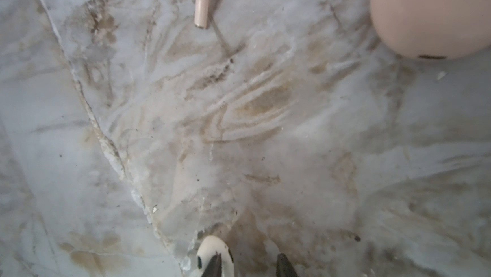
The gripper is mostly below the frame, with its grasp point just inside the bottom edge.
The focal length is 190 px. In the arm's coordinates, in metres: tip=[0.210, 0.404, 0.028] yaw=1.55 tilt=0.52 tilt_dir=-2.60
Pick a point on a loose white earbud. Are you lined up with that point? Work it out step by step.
Loose white earbud: at (214, 247)
Where the gripper would land: (252, 255)
Offset right in the picture ≈ -0.022 m
Offset up in the picture ≈ 0.002 m
Picture right, in the arm's axes = (cos(yaw), sin(yaw)) = (cos(1.55), sin(1.55)) = (0.021, 1.000)
Picture up, in the arm's axes = (-sin(yaw), cos(yaw)) = (-1.000, 0.021)
Move = offset right · picture right + offset up · picture up = -0.022 · (0.021, 1.000) + 0.002 · (-1.000, 0.021) = (-0.002, -0.022) m
Goal = tip + move = (0.210, 0.404) + (-0.002, -0.022) = (0.208, 0.382) m
Length of the move = √((-0.002)² + (-0.022)²) = 0.022 m
Lined up (within 0.02 m)? 0.022 ≥ 0.02, so no
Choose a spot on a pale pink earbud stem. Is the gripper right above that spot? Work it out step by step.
Pale pink earbud stem: at (202, 9)
Where the gripper would land: (252, 255)
Offset right in the picture ≈ -0.022 m
Offset up in the picture ≈ 0.119 m
Picture right, in the arm's axes = (cos(yaw), sin(yaw)) = (cos(1.55), sin(1.55)) = (0.021, 1.000)
Picture up, in the arm's axes = (-sin(yaw), cos(yaw)) = (-1.000, 0.021)
Move = offset right · picture right + offset up · picture up = -0.022 · (0.021, 1.000) + 0.119 · (-1.000, 0.021) = (-0.119, -0.020) m
Goal = tip + move = (0.210, 0.404) + (-0.119, -0.020) = (0.091, 0.384) m
Length of the move = √((-0.119)² + (-0.020)²) = 0.121 m
Lined up (within 0.02 m)? 0.121 ≥ 0.02, so no
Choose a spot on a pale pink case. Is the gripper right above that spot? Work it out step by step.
Pale pink case: at (440, 20)
Where the gripper would land: (252, 255)
Offset right in the picture ≈ 0.070 m
Offset up in the picture ≈ 0.093 m
Picture right, in the arm's axes = (cos(yaw), sin(yaw)) = (cos(1.55), sin(1.55)) = (0.021, 1.000)
Picture up, in the arm's axes = (-sin(yaw), cos(yaw)) = (-1.000, 0.021)
Move = offset right · picture right + offset up · picture up = 0.070 · (0.021, 1.000) + 0.093 · (-1.000, 0.021) = (-0.092, 0.072) m
Goal = tip + move = (0.210, 0.404) + (-0.092, 0.072) = (0.118, 0.476) m
Length of the move = √((-0.092)² + 0.072²) = 0.117 m
Lined up (within 0.02 m)? 0.117 ≥ 0.02, so no
